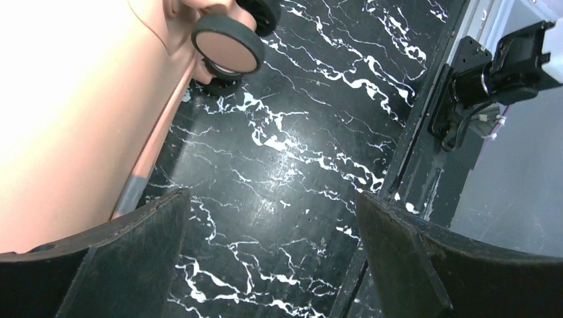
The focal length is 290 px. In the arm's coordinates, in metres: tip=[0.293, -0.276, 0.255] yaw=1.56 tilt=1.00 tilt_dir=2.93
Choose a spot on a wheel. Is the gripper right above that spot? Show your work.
Wheel: pixel (229, 48)
Spot straight below the gripper: (219, 190)
Error right in the image ≈ -0.016 m (as if seen from straight overhead; perspective puts the point's pixel right of the landing spot)
Error up in the image ≈ 0.102 m
Image right, in the arm's axes = (cos(yaw), sin(yaw)) = (cos(1.56), sin(1.56)) = (0.011, 1.000)
Image up, in the arm's axes = (-sin(yaw), cos(yaw)) = (-1.000, 0.011)
Move = error right × image right + error up × image up = -0.016 × (0.011, 1.000) + 0.102 × (-1.000, 0.011) = (-0.102, -0.015) m
Target = tip + move = (0.293, -0.276) + (-0.102, -0.015) = (0.191, -0.291) m
Distance to move = √((-0.102)² + (-0.015)²) = 0.103 m
Lined up (within 0.02 m)? 0.103 ≥ 0.02, so no
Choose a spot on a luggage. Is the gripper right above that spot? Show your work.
Luggage: pixel (73, 112)
Spot straight below the gripper: (219, 190)
Error right in the image ≈ -0.096 m
Error up in the image ≈ 0.041 m
Image right, in the arm's axes = (cos(yaw), sin(yaw)) = (cos(1.56), sin(1.56)) = (0.011, 1.000)
Image up, in the arm's axes = (-sin(yaw), cos(yaw)) = (-1.000, 0.011)
Move = error right × image right + error up × image up = -0.096 × (0.011, 1.000) + 0.041 × (-1.000, 0.011) = (-0.042, -0.096) m
Target = tip + move = (0.293, -0.276) + (-0.042, -0.096) = (0.251, -0.372) m
Distance to move = √((-0.042)² + (-0.096)²) = 0.105 m
Lined up (within 0.02 m)? 0.105 ≥ 0.02, so no
